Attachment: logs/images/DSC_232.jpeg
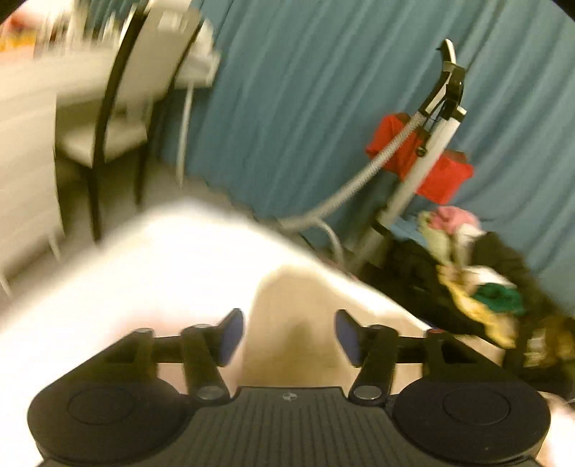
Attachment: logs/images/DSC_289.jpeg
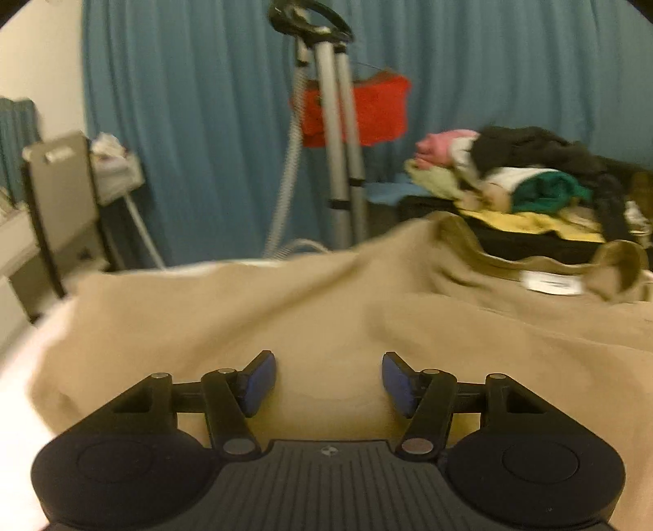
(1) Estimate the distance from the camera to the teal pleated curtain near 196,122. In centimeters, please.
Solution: 106.8 cm
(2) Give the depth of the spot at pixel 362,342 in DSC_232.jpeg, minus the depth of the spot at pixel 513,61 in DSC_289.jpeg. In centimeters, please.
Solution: -71.0 cm
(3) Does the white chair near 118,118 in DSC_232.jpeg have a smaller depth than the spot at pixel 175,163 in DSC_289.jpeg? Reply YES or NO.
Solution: YES
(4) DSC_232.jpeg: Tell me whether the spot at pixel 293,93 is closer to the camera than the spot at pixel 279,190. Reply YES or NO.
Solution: YES
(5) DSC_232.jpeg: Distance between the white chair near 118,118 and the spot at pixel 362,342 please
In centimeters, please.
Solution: 124.8 cm
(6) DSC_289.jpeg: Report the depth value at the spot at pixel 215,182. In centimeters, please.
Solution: 121.0 cm
